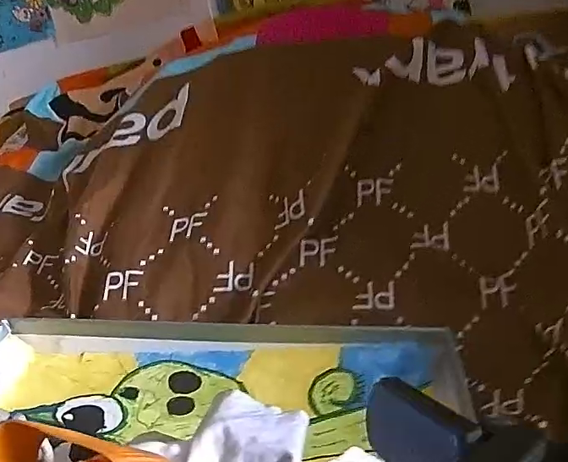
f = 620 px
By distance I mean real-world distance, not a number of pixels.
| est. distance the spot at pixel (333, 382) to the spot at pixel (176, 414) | 0.112 metres |
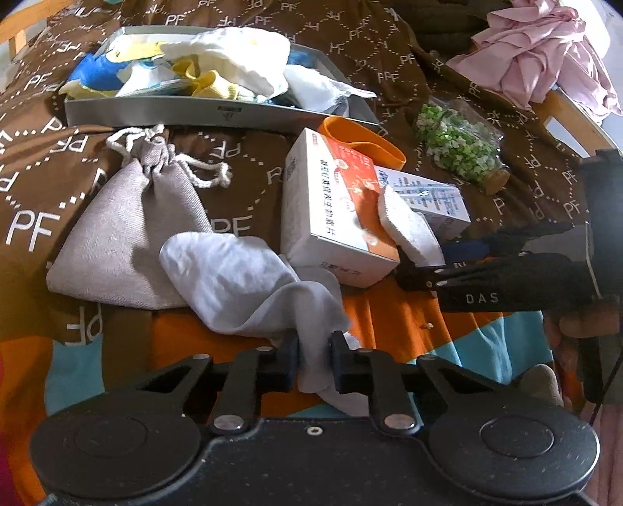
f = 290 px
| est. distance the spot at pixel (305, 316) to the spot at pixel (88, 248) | 0.130 metres |
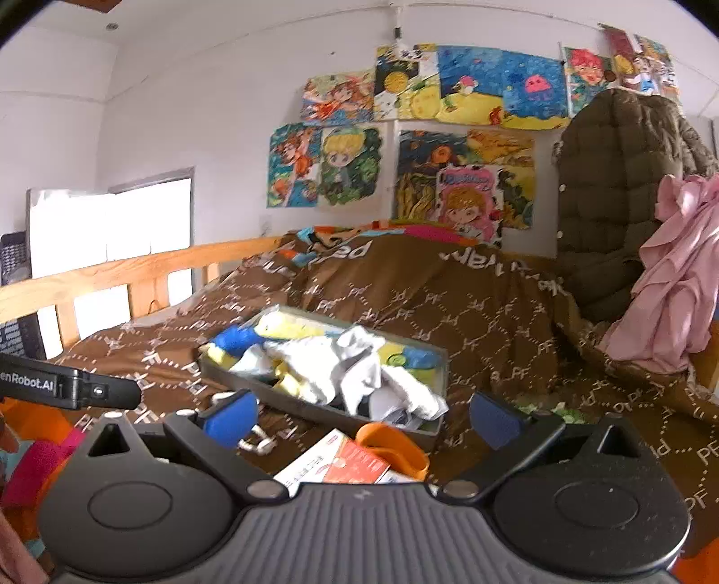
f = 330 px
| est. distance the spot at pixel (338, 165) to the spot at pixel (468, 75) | 0.640 metres |
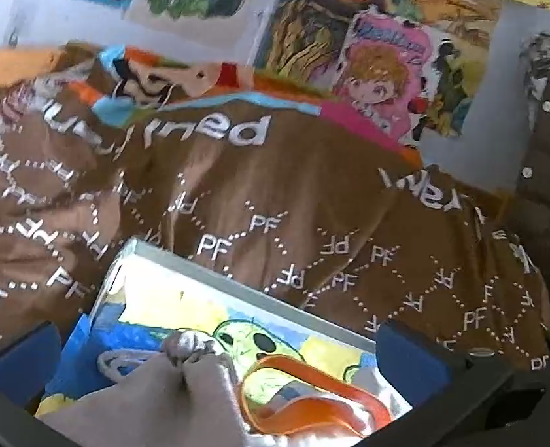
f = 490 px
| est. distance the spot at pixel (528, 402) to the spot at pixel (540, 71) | 1.034 metres |
